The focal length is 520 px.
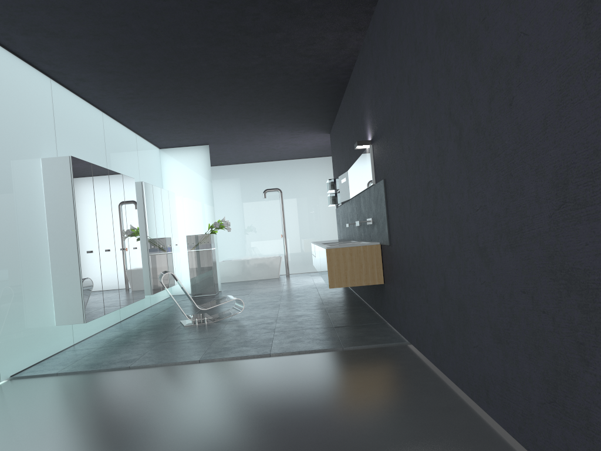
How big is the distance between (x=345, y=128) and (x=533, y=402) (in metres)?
7.68

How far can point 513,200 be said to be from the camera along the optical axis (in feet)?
8.90

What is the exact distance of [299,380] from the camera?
4.64m

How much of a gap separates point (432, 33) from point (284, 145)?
1073 cm

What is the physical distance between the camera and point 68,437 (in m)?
3.71

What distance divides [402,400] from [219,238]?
13.8m

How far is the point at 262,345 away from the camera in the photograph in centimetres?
620

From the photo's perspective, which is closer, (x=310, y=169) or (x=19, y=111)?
(x=19, y=111)

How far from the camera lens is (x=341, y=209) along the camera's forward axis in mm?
11720

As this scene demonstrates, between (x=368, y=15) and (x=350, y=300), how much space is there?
5.08 m

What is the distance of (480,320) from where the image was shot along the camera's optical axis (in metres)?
3.36

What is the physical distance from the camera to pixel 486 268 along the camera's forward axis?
318 cm

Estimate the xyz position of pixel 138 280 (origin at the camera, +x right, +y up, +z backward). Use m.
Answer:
(-2.89, -0.78, -9.30)

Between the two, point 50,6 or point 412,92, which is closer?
point 412,92

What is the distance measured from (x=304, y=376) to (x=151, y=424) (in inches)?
58.2

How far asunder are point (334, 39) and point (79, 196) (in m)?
3.98

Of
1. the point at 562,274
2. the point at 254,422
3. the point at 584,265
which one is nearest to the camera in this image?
the point at 584,265

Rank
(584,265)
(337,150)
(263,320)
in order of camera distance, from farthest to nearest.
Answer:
(337,150)
(263,320)
(584,265)

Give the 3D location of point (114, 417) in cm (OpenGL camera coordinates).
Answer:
(-146, -141, -407)

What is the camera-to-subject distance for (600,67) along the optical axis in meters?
1.89

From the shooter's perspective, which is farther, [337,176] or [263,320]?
[337,176]

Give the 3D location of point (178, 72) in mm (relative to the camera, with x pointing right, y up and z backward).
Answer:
(-1785, 2395, -7589)

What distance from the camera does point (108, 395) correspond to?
15.4 feet
